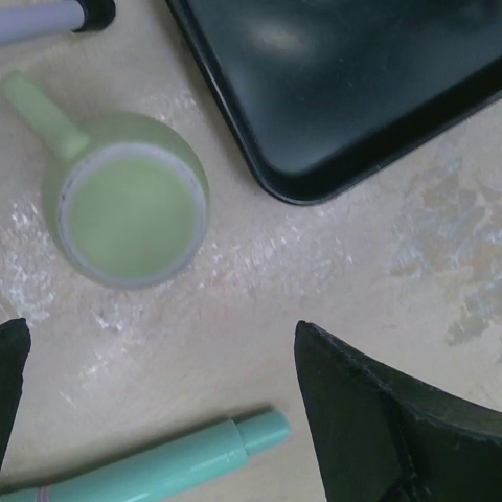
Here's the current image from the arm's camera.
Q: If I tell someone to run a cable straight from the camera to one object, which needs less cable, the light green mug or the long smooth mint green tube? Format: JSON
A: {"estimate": "the light green mug"}
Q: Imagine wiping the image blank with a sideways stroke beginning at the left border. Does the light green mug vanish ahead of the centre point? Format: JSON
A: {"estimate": "yes"}
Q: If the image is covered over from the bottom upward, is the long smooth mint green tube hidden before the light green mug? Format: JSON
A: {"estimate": "yes"}
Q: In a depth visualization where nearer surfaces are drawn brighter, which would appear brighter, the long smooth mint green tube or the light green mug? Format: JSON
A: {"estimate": "the light green mug"}
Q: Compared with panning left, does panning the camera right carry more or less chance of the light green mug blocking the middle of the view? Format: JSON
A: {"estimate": "less"}
